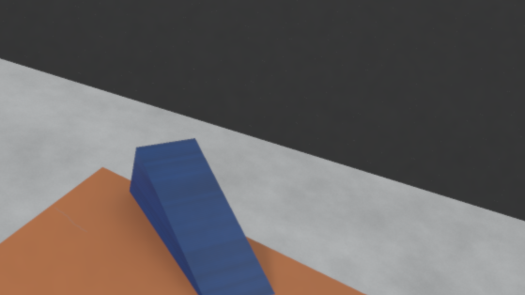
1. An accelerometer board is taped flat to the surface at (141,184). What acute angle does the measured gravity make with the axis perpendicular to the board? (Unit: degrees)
90°.
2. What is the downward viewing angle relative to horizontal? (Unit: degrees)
32°.
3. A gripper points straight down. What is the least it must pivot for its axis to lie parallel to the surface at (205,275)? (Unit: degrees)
73°.
